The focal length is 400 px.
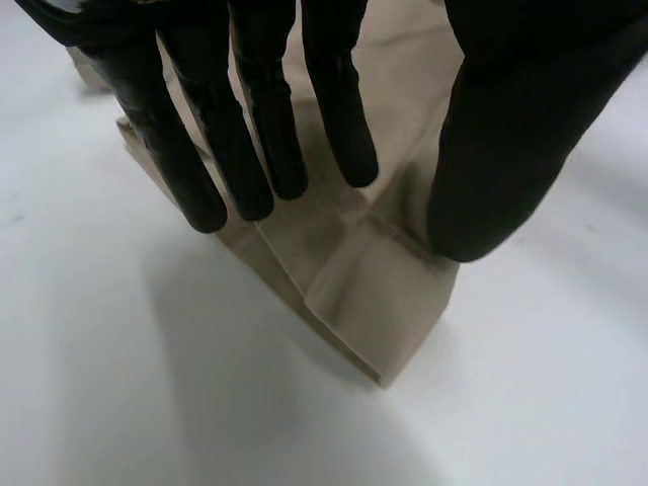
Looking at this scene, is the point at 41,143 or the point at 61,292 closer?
the point at 61,292

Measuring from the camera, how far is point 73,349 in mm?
168

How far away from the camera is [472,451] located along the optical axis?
0.440ft

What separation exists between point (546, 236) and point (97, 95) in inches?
12.52

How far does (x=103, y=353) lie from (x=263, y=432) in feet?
0.255

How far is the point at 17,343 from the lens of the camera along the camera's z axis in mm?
171

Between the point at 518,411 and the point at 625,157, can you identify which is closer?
the point at 518,411

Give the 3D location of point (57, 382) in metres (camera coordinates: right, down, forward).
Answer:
(-0.109, 0.056, 0.161)

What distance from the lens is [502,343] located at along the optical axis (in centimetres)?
15.3

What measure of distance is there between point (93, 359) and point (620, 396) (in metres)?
0.204

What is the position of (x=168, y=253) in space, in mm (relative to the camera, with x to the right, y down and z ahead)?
(-77, 4, 194)

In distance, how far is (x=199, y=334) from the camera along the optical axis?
0.169 meters

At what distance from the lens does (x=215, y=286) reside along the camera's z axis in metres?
0.182

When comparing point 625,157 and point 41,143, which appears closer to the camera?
point 625,157

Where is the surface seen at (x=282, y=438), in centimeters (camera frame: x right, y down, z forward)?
(-1.5, 7.0, 14.3)

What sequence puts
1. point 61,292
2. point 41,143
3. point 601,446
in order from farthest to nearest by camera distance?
point 41,143 → point 61,292 → point 601,446

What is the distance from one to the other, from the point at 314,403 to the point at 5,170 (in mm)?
248

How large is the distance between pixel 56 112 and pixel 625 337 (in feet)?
1.214

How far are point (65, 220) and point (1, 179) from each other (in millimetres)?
72

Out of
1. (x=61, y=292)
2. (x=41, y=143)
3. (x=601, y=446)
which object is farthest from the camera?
(x=41, y=143)

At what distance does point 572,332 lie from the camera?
6.06 inches

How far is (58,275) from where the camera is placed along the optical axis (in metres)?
0.191

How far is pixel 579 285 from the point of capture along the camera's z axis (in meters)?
0.165
